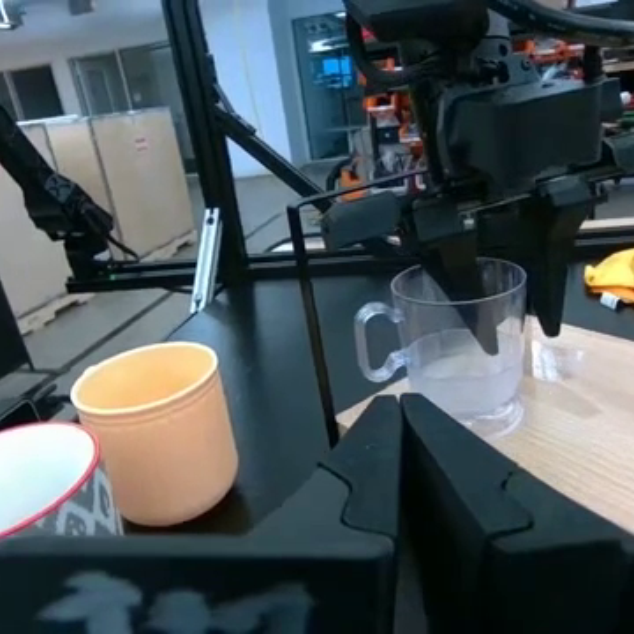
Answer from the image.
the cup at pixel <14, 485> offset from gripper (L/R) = left: 15 centimeters
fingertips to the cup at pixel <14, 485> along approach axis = 11 centimeters
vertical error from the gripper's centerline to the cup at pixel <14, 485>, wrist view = down: 10 centimeters
